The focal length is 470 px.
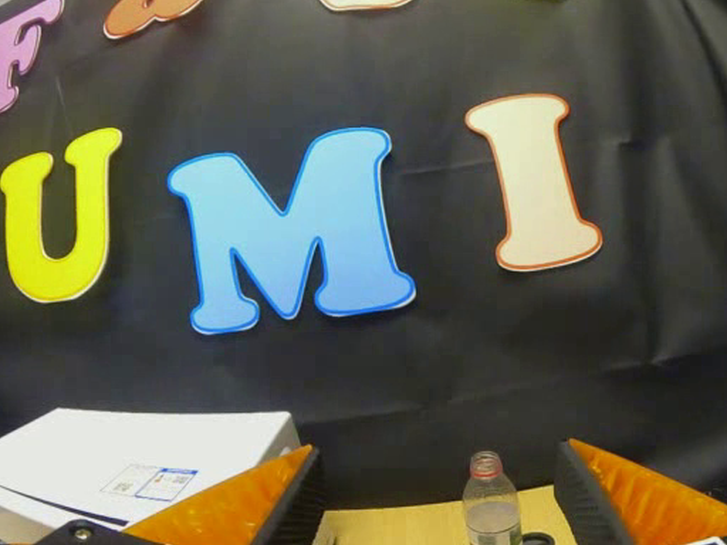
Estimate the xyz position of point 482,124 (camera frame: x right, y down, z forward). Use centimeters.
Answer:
(17.5, -25.7, 64.3)

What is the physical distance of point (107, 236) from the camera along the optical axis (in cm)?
67.1

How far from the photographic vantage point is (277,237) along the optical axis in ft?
2.196

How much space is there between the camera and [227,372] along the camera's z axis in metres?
0.681

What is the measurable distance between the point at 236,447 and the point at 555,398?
471mm

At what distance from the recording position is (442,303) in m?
0.656

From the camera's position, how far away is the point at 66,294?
67.6 cm

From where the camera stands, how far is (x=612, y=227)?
61.3 centimetres

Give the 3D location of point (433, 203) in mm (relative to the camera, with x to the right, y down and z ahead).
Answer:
(101, -114, 654)

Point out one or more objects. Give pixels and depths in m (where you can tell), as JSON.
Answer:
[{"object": "microwave", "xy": [117, 452], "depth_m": 0.429}, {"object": "clear bottle", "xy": [493, 520]}]

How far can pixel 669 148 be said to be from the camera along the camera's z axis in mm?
583

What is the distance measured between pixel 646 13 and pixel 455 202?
555 mm

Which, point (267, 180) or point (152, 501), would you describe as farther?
point (267, 180)

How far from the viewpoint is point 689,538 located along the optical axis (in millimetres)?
69

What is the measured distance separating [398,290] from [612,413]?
1.346 feet

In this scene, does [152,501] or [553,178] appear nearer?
[152,501]

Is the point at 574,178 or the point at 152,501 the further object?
the point at 574,178

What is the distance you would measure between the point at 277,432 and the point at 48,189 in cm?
63.8
